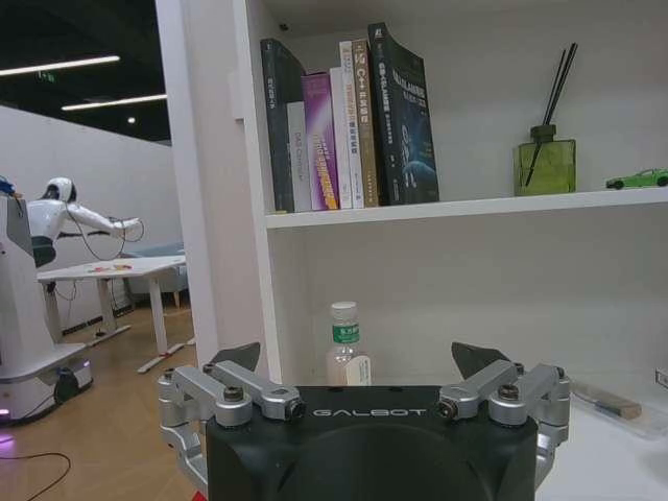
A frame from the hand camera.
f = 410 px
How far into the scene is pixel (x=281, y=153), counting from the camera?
approx. 24.6 inches
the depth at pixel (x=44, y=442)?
approx. 84.4 inches
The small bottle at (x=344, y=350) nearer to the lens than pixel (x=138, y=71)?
yes
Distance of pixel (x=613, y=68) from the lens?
approx. 27.5 inches
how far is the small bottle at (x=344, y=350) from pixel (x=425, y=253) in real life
approx. 10.9 inches
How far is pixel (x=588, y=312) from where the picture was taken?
approx. 29.8 inches
